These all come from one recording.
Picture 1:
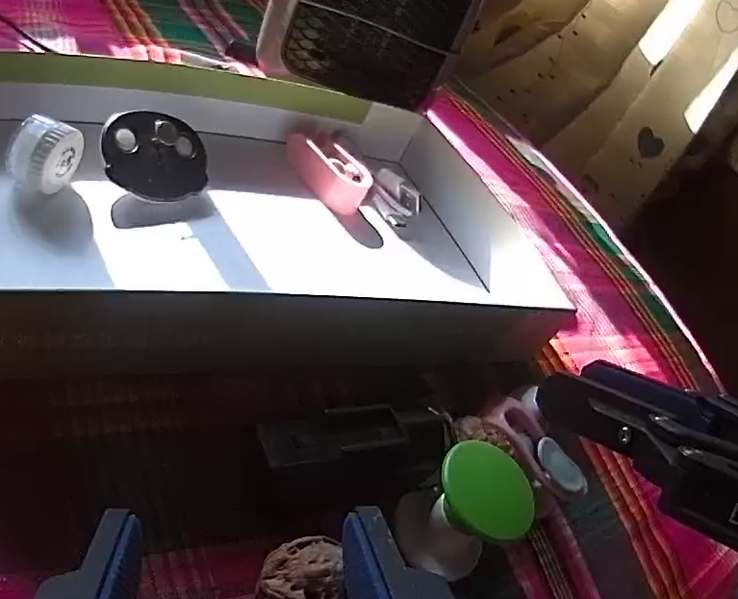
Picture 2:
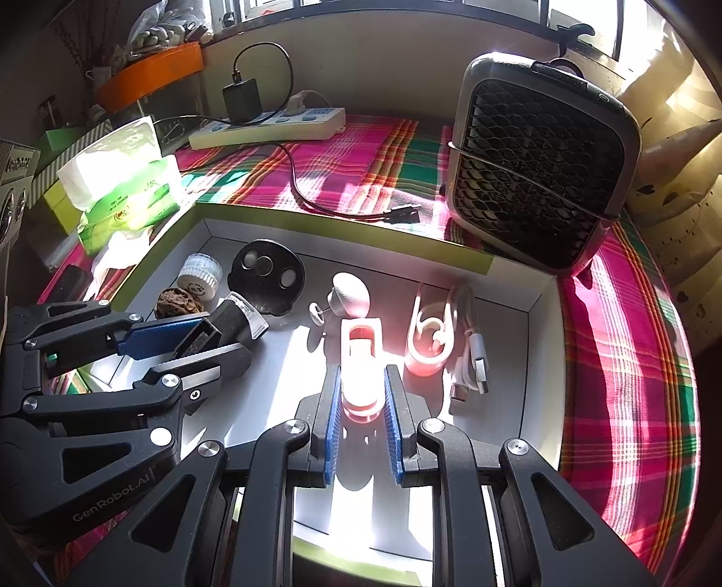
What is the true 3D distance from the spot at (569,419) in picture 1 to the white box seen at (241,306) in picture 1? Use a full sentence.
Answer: A string stretched from the spot at (569,419) in picture 1 to the white box seen at (241,306) in picture 1 would measure 0.122 m.
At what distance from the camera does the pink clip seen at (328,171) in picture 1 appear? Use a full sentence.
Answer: The z-distance from the camera to the pink clip seen at (328,171) in picture 1 is 0.270 m.
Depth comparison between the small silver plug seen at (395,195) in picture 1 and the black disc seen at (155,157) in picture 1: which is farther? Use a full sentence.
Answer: Of the two, the small silver plug seen at (395,195) in picture 1 and the black disc seen at (155,157) in picture 1, the farther is the small silver plug.
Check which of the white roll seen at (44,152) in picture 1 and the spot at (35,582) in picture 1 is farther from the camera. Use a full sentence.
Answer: Of the two, the white roll seen at (44,152) in picture 1 and the spot at (35,582) in picture 1, the farther is the white roll seen at (44,152) in picture 1.
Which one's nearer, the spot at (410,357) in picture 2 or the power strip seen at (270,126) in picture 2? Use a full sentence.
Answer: Weighing the spot at (410,357) in picture 2 against the power strip seen at (270,126) in picture 2 for camera distance, the nearer is the spot at (410,357) in picture 2.
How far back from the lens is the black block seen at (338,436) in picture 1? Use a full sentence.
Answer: The range from the camera to the black block seen at (338,436) in picture 1 is 0.159 m.
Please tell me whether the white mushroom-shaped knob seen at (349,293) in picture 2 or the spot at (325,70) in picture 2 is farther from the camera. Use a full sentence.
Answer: Of the two, the white mushroom-shaped knob seen at (349,293) in picture 2 and the spot at (325,70) in picture 2, the farther is the spot at (325,70) in picture 2.
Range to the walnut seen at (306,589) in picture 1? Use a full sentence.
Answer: The walnut seen at (306,589) in picture 1 has a depth from the camera of 0.121 m.
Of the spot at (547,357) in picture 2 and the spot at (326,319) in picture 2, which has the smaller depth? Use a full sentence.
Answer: Looking at the spot at (547,357) in picture 2 and the spot at (326,319) in picture 2, the camera sits closer to the spot at (547,357) in picture 2.
